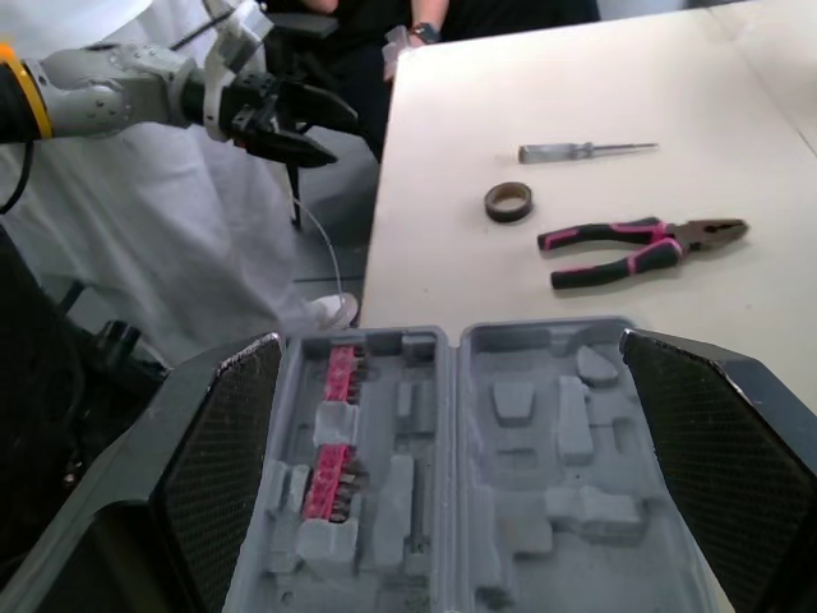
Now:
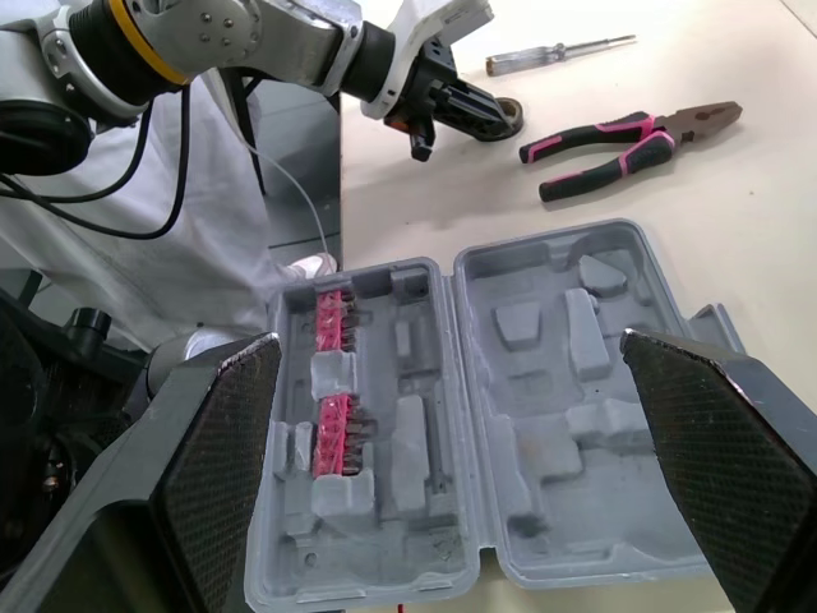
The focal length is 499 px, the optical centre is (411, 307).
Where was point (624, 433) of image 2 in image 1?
[597, 522]
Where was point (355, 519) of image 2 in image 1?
[335, 565]
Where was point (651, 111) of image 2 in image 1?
[663, 218]
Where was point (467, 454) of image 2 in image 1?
[447, 519]
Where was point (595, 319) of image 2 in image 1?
[584, 408]
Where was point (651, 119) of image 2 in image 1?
[662, 225]
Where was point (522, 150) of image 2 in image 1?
[540, 237]
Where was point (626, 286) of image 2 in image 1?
[617, 380]
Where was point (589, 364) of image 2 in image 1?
[573, 450]
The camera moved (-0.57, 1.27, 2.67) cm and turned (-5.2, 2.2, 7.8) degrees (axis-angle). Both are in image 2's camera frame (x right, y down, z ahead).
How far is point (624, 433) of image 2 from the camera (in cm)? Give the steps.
In image 1: (597, 522)
Lens distortion: small
Without the rotation = (597, 522) rotated by (5.2, -2.2, -7.8) degrees = (593, 443)
Parallax in x = 593 - 624 = -31 px
Pixels from centre = 593 - 411 = 182 px
Depth = (focal length · move right - pixels from centre · move ahead) / parallax = (499 · (-0.57) - 182 · 2.67) / (-31) = (-284.43 - 485.94) / (-31) = -770.37 / (-31) = 24.9 cm
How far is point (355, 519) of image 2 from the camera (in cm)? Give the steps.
In image 1: (335, 565)
Lens distortion: small
Without the rotation = (335, 565) rotated by (5.2, -2.2, -7.8) degrees = (350, 520)
Parallax in x = 350 - 355 = -5 px, too small to triangulate
Depth ≈ 25.9 cm
